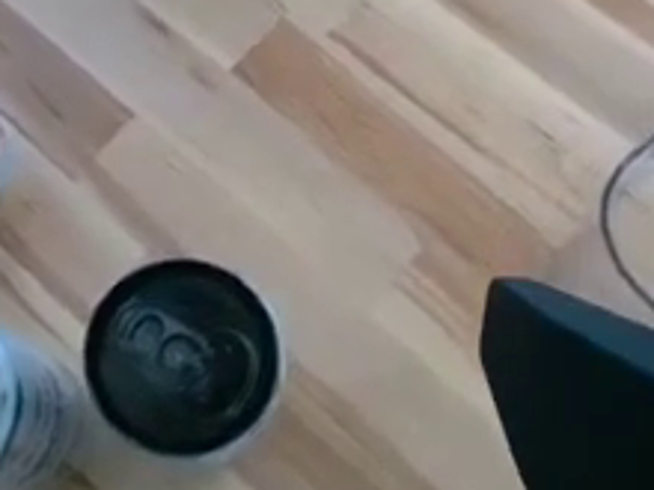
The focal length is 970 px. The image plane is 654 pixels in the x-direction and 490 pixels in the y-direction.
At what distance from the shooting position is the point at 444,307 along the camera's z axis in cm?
43.3

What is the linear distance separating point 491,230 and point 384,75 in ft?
0.277

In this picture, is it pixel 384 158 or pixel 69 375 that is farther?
pixel 384 158

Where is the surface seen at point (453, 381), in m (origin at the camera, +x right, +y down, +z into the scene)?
(0.050, 0.056, 0.427)

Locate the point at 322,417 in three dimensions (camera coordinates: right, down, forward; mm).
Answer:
(-4, 71, 419)

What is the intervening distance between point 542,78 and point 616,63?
0.110 feet

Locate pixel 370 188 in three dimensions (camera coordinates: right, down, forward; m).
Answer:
(0.017, -0.026, 0.442)

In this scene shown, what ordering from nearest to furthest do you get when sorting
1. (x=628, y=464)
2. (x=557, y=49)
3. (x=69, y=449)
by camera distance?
(x=628, y=464) < (x=69, y=449) < (x=557, y=49)

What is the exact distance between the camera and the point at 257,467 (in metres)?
0.413

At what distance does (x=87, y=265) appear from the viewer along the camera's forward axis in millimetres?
425

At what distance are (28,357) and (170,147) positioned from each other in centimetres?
15.8

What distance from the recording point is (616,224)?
446 mm

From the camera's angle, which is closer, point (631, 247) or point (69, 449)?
point (69, 449)

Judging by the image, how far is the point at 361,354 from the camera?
42.6 centimetres

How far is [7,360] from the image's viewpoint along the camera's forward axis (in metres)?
0.273

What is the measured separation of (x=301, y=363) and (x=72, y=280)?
107 millimetres

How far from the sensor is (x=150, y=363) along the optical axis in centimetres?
27.0

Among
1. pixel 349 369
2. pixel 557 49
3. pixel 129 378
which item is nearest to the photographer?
pixel 129 378

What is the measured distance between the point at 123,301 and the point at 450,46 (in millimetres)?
243

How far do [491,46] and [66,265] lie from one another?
0.721ft

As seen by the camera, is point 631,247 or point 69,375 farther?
point 631,247

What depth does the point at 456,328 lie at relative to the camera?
16.99 inches

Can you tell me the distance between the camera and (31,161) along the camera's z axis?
1.424 feet
